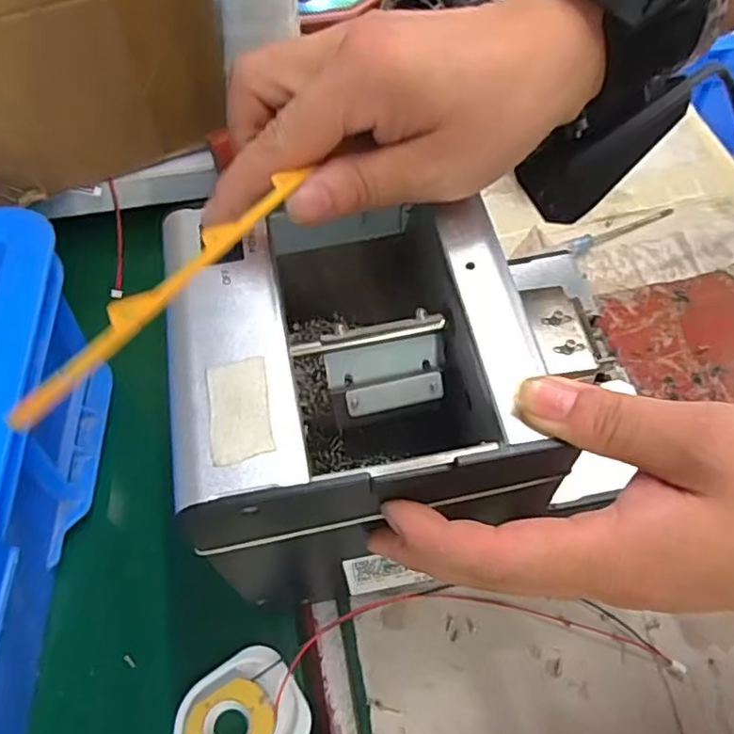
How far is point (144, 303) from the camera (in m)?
0.164
